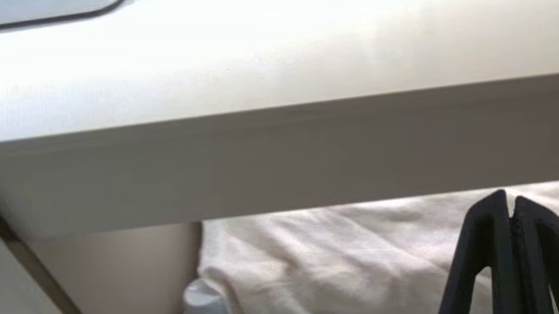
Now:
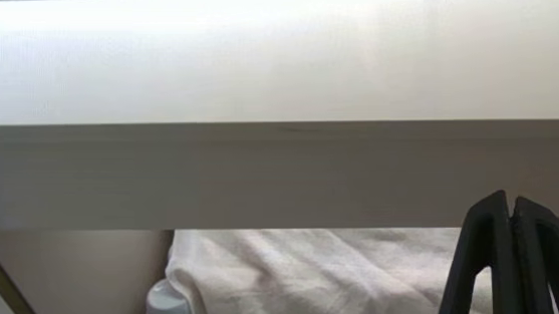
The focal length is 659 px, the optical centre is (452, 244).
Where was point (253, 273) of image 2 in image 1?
[280, 264]
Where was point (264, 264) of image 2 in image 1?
[290, 255]
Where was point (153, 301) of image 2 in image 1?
[189, 299]
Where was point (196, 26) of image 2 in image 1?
[202, 31]
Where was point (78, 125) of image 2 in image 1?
[105, 129]
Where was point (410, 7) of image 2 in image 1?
out of view
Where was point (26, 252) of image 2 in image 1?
[69, 258]
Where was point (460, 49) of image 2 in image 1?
[448, 24]
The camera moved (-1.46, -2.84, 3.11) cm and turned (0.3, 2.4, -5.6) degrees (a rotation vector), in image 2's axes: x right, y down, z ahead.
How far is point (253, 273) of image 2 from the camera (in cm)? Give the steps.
In image 1: (280, 264)
Lens distortion: small
Corrected for the turn = (280, 264) rotated by (-0.3, -2.4, 5.6) degrees = (249, 249)
Parallax in y = 249 − 273 = -24 px
Pixels from centre = 249 − 244 = 5 px
Depth = (focal length × move down − pixels from centre × move ahead) ÷ parallax = (659 × (-2.84) − 5 × 3.11) ÷ (-24) = (-1871.56 − 15.55) ÷ (-24) = -1887.11 ÷ (-24) = 78.6 cm
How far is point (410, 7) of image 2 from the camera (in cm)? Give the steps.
In image 1: out of view, so can't triangulate
Depth by eye ≈ 57.0 cm
